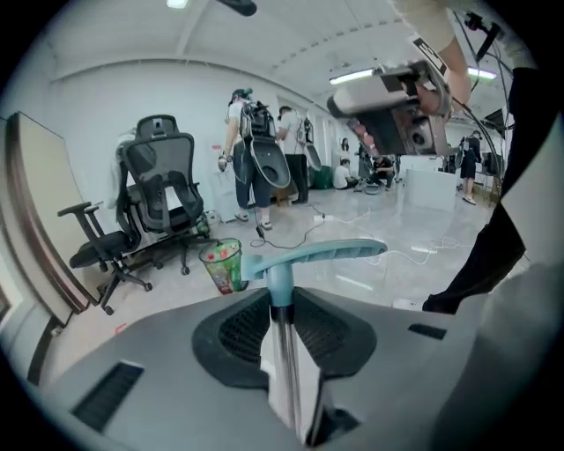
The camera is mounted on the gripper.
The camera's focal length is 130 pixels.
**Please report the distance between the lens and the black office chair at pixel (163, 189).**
Approximately 0.74 m

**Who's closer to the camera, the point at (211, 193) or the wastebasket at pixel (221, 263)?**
The wastebasket at pixel (221, 263)

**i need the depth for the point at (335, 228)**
Approximately 1.33 m

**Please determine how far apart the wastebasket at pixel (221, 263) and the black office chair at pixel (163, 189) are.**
Approximately 0.71 m

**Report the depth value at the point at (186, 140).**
Approximately 0.78 m

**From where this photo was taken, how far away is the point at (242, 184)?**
Approximately 1.33 m

